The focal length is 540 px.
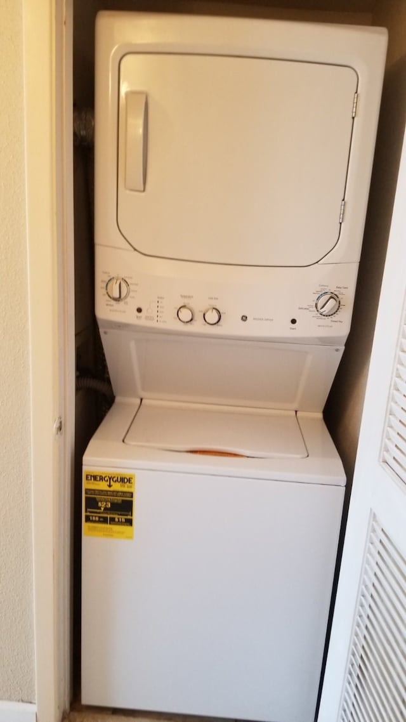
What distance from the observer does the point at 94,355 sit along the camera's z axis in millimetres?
1672

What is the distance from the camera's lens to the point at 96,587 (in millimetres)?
1303

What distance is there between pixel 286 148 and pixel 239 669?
1.25m

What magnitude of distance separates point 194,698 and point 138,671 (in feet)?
0.53

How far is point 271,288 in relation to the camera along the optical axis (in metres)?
1.26

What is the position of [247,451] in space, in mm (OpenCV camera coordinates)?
(107, 215, 1279)

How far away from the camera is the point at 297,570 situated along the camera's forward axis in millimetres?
1263

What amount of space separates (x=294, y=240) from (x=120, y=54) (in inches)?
21.6

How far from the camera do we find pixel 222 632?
1317 mm

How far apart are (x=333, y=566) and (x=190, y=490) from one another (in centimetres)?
39

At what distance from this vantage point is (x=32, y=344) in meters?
1.12

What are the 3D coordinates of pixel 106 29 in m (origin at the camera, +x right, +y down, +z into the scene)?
(-0.20, -0.70, 1.14)

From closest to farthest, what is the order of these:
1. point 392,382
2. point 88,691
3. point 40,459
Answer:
point 392,382, point 40,459, point 88,691

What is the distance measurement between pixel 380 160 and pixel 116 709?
162 centimetres

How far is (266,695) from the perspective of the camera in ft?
4.46

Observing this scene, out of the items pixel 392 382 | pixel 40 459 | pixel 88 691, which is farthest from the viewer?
pixel 88 691

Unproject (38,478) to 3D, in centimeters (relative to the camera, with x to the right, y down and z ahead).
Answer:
(-36, 26, 118)

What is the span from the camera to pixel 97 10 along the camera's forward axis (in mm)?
1449

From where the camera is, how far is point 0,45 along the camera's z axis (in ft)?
3.27

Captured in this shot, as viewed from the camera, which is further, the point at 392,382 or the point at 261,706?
the point at 261,706

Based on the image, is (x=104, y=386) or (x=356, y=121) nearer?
(x=356, y=121)

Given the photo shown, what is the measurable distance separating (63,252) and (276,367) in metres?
0.61
